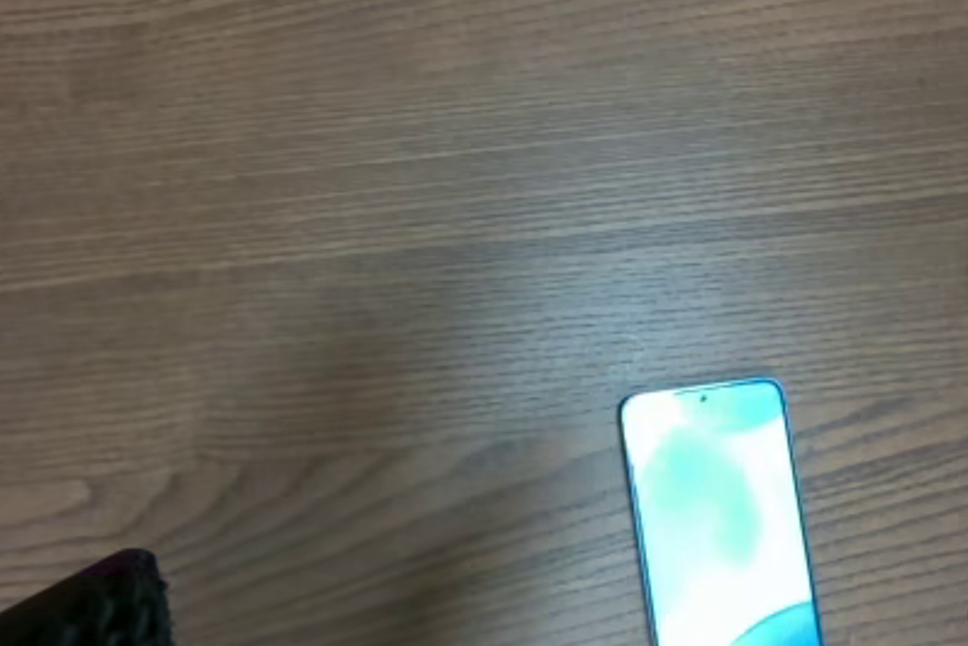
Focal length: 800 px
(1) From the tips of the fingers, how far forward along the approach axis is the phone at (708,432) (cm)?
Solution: approximately 22.7 cm
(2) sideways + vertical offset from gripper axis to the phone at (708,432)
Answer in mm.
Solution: 71 mm right and 133 mm down
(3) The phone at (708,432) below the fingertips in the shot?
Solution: no
